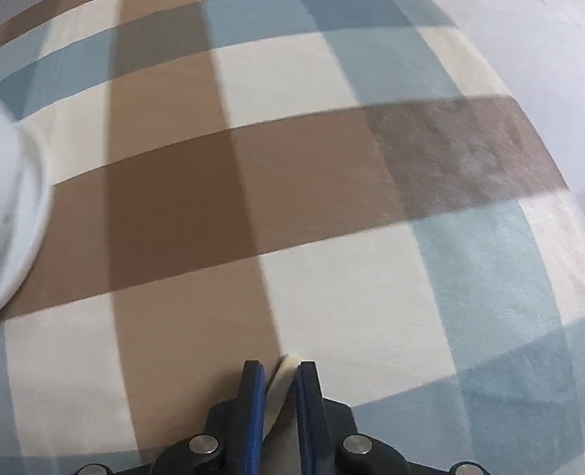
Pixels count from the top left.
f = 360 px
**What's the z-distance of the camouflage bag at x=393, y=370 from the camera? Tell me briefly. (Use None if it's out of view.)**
None

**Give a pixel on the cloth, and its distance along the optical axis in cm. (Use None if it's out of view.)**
x=331, y=165, 15.7 cm

